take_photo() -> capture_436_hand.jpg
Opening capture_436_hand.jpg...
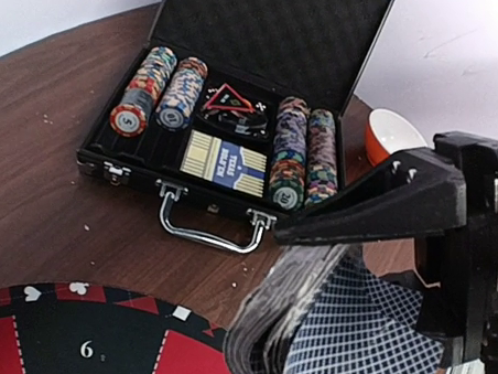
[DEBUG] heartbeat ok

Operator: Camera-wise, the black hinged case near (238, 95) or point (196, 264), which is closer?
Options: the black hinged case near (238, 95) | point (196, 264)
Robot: point (196, 264)
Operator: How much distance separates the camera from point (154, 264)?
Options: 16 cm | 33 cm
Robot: 33 cm
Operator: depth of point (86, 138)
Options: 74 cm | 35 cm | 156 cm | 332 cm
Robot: 35 cm
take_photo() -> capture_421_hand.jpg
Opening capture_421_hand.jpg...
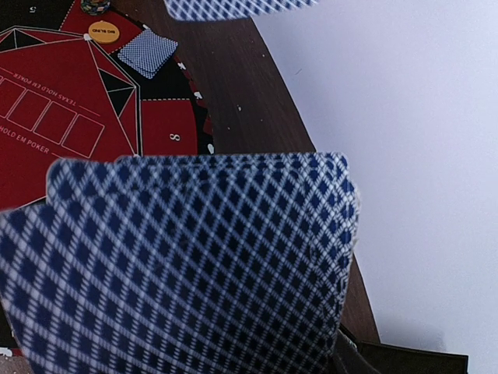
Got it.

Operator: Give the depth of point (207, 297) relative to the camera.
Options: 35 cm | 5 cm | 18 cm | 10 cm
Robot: 5 cm
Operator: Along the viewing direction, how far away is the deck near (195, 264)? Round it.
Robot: 5 cm
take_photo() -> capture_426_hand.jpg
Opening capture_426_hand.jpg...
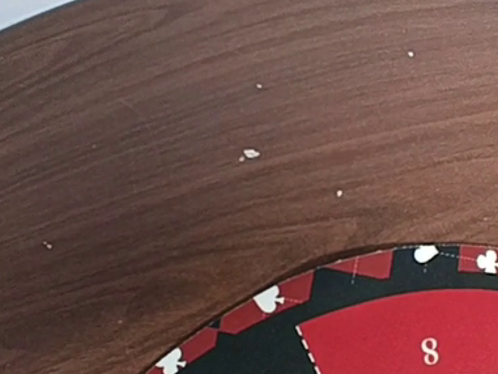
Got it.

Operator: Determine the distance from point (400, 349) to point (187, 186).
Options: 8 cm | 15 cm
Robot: 15 cm
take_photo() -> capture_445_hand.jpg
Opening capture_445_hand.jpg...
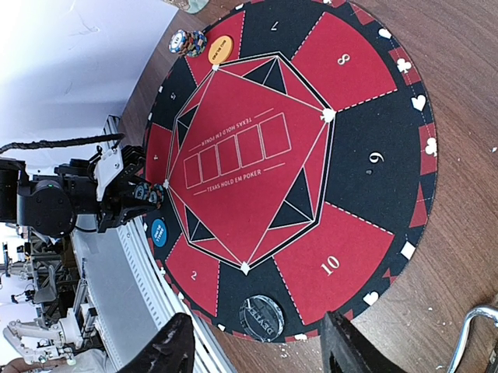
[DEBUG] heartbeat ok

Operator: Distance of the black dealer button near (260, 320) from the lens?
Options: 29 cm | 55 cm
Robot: 29 cm
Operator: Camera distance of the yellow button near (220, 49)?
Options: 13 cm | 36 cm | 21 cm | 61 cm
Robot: 36 cm
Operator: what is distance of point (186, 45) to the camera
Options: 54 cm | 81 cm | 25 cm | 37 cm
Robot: 37 cm
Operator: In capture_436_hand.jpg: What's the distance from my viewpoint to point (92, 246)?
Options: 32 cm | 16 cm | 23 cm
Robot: 32 cm
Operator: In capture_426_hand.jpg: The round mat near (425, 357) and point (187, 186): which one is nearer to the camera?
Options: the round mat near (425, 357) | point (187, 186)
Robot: the round mat near (425, 357)
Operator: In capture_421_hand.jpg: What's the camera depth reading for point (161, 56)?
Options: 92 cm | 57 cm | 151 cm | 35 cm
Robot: 35 cm
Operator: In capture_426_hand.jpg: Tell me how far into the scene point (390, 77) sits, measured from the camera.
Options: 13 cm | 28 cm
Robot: 28 cm
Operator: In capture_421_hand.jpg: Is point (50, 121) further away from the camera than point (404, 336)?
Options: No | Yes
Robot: No
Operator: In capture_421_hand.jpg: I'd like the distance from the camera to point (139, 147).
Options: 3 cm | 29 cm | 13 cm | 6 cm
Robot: 29 cm
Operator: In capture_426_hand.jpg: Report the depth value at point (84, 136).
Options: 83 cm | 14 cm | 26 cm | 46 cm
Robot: 26 cm
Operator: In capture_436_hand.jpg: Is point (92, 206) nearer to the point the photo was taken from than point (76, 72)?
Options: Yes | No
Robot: Yes
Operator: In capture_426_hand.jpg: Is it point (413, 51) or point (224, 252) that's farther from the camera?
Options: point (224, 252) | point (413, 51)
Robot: point (413, 51)
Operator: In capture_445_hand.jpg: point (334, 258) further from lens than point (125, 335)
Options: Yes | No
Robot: No
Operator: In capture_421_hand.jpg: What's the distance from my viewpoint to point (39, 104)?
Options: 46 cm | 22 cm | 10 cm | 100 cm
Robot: 22 cm
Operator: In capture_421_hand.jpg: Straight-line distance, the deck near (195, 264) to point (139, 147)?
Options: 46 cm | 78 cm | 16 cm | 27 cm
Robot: 27 cm
